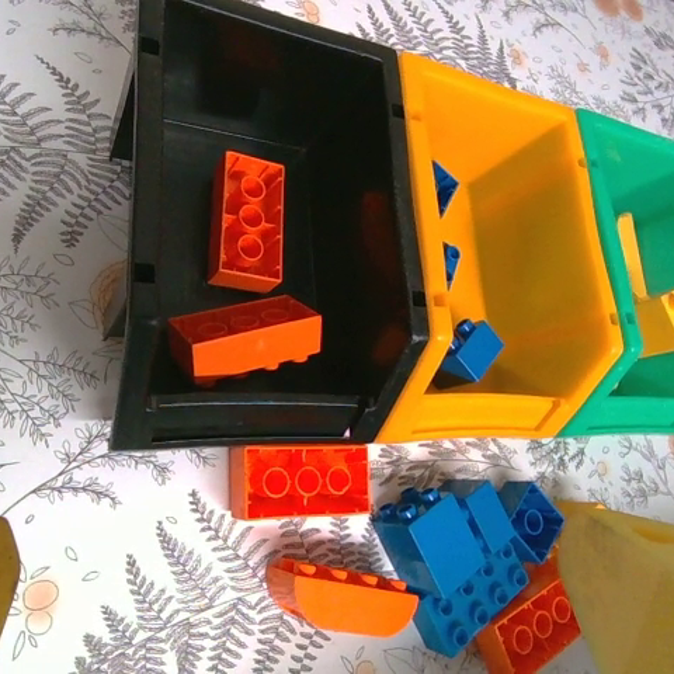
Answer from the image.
Looking at this photo, which direction (right or left) should the gripper shift to line up with the blue brick @ x=430, y=544? Right.
is the red-orange curved lego @ x=339, y=600 right of the gripper? Yes.
Which direction, right or left, takes the gripper farther from the orange-yellow bin @ x=532, y=277? Left.
